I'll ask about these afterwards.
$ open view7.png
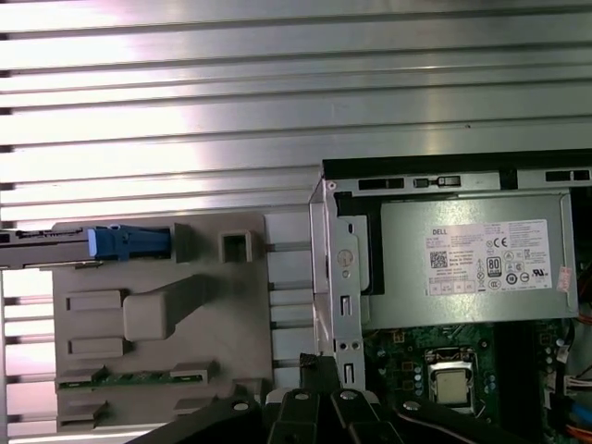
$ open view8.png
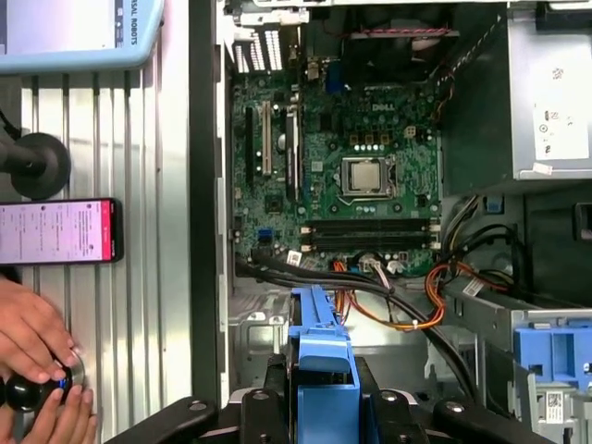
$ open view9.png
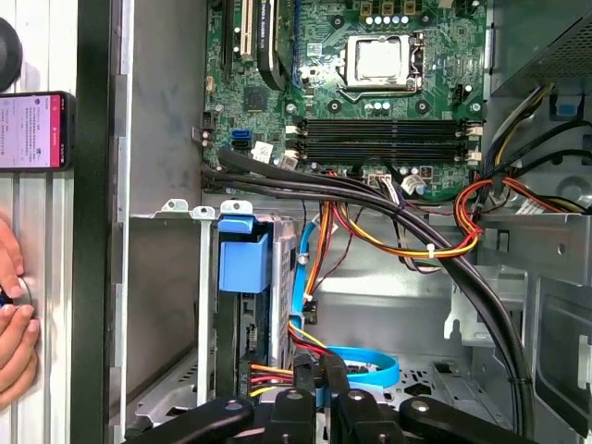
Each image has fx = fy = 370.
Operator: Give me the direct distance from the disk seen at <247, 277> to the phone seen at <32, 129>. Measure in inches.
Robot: 12.9
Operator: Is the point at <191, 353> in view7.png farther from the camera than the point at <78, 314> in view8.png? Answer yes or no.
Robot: no
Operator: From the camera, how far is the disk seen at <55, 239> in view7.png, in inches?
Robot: 8.8
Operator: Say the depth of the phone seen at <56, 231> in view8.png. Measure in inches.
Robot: 17.5
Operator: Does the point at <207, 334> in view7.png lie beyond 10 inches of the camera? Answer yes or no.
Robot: yes
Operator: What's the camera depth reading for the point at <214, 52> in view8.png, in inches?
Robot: 11.3
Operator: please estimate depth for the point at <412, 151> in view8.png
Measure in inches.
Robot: 17.1
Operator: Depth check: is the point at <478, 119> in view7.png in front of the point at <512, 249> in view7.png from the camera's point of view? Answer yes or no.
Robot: no
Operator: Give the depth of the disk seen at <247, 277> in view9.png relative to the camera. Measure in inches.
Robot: 7.6
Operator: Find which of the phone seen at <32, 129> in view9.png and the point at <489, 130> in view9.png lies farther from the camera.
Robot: phone seen at <32, 129> in view9.png
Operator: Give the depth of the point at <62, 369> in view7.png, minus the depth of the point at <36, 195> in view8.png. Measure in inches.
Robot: -3.4
